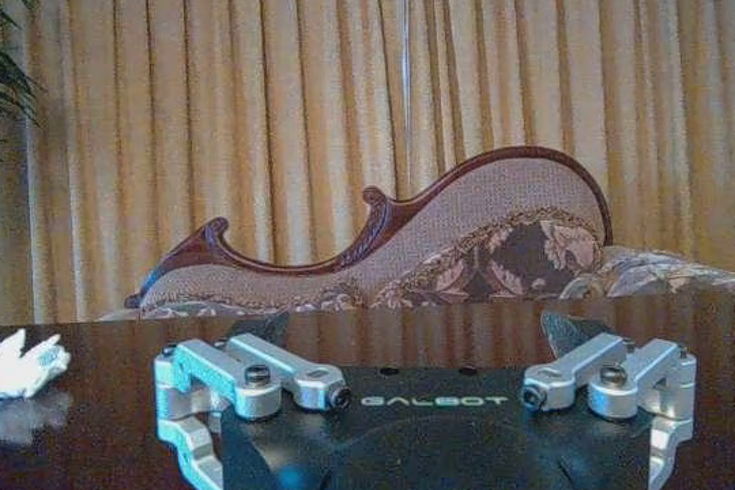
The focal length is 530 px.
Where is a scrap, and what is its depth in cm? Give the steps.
Position in the image: (22, 365)
Opposite edges: (4, 340), (41, 387)
Span in the image = √((41 - 4)² + (387 - 340)²) = 60 px
Actual span ≈ 5.1 cm
Depth = focal length × actual span / span in the image = 530 × 5.1 / 60 = 45.0 cm
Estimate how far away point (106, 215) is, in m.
2.423
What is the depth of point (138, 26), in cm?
240.4
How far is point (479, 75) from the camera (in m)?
2.384
